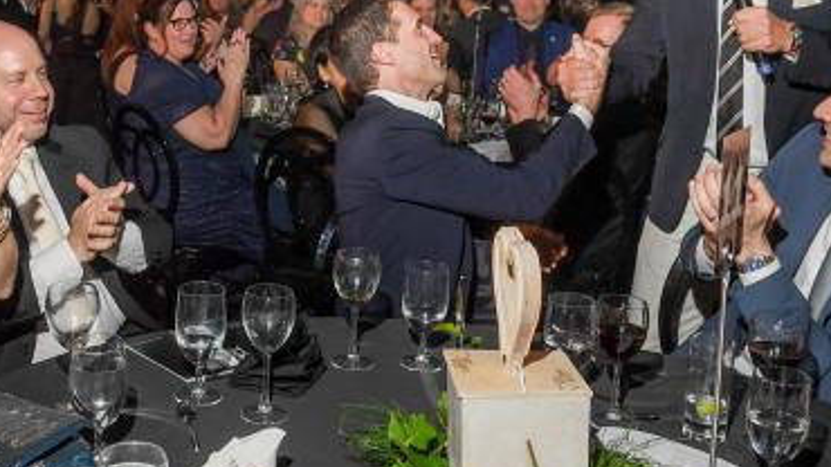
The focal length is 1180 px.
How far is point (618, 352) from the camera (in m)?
2.070
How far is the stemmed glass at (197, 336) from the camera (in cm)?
205.7
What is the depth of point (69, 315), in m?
2.066
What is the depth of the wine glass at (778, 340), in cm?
203.1
